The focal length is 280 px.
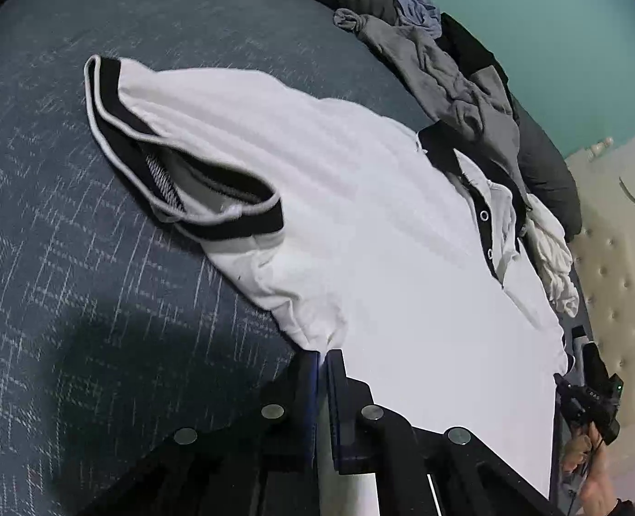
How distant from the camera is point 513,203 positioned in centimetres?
36.8

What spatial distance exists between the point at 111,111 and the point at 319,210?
0.123 metres

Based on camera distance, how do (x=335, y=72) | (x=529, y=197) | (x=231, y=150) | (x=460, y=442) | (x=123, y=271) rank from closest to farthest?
(x=460, y=442)
(x=123, y=271)
(x=231, y=150)
(x=335, y=72)
(x=529, y=197)

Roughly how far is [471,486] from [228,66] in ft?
0.838

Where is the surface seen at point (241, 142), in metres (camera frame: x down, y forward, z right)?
(-0.059, 0.131, -0.038)

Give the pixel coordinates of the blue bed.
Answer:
(44, 244)

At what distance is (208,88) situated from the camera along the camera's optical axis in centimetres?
13.2

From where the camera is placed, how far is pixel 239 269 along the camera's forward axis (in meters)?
0.104

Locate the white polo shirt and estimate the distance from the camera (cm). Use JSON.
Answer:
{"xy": [365, 253], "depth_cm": 15.0}

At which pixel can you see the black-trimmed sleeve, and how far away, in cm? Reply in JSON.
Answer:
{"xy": [172, 161], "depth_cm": 10.1}

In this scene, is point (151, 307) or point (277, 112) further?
point (277, 112)

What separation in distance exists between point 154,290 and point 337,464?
8.3cm

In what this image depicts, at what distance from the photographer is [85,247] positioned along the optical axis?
0.255 ft

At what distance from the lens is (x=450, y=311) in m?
0.181

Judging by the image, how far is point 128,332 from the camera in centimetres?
7.8

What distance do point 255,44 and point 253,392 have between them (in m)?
0.278

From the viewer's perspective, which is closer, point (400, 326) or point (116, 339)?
point (116, 339)

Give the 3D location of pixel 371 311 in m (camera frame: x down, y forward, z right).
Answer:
(0.026, 0.137, 0.027)

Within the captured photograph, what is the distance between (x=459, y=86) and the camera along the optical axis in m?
0.429

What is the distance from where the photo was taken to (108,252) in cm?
8.3
